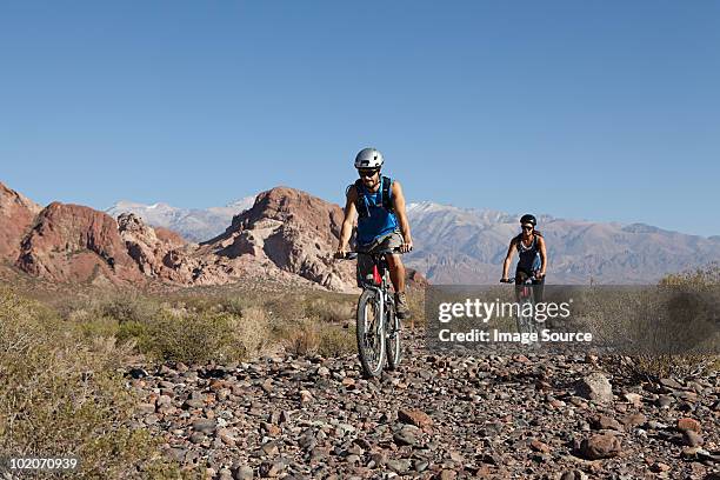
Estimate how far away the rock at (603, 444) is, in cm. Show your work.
Opposite edges: (579, 448), (621, 444)
Physical size ≈ 36.1 cm
Size in pixels = √((621 − 579)² + (448 − 444)²) = 42 px
Focal length ≈ 700 px
Depth = focal length × physical size / size in pixels = 700 × 36.1 / 42 = 601.7 cm
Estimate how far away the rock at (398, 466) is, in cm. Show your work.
Opposite edges: (386, 465), (410, 465)
Physical size ≈ 20.0 cm
Size in pixels = 410 − 386 = 24 px
Depth = focal length × physical size / size in pixels = 700 × 20.0 / 24 = 583.3 cm
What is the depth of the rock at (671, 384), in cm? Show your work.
Opposite edges: (660, 380), (683, 386)
Physical size ≈ 29.4 cm
Size in pixels = √((683 − 660)² + (386 − 380)²) = 24 px
Depth = focal length × physical size / size in pixels = 700 × 29.4 / 24 = 857.5 cm
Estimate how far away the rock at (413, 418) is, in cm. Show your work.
Opposite edges: (397, 412), (432, 422)
Physical size ≈ 36.6 cm
Size in pixels = √((432 − 397)² + (422 − 412)²) = 36 px
Depth = focal length × physical size / size in pixels = 700 × 36.6 / 36 = 711.7 cm
